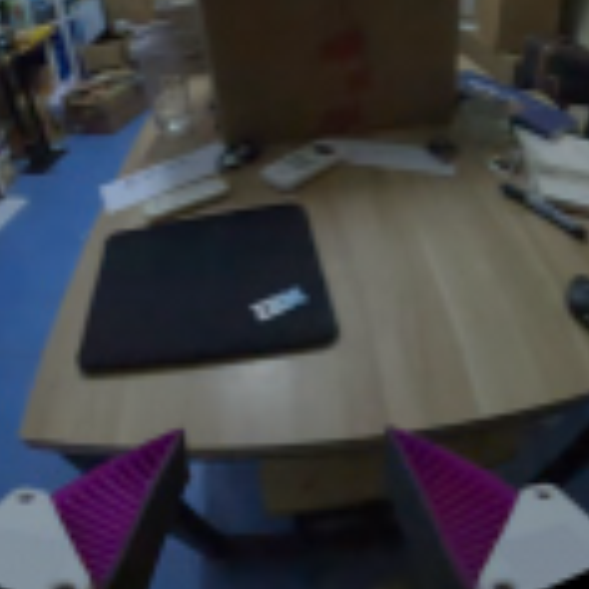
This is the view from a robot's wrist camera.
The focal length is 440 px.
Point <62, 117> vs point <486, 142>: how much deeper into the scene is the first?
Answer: Something like 1908 millimetres.
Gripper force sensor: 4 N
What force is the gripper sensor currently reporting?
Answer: The gripper force sensor is reporting 4 N.
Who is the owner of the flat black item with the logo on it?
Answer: The photo does not show who owns that item, so I cannot tell.
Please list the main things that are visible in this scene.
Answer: In view are a table, a flat black item bearing a logo, a large brown box, a pale remote-like device, a clear container, a dark pen, some papers and the purple-and-grey gripper fingers.
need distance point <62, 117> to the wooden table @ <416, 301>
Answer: Somewhere around 3000 millimetres.
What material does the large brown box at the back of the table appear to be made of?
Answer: It appears to be cardboard.
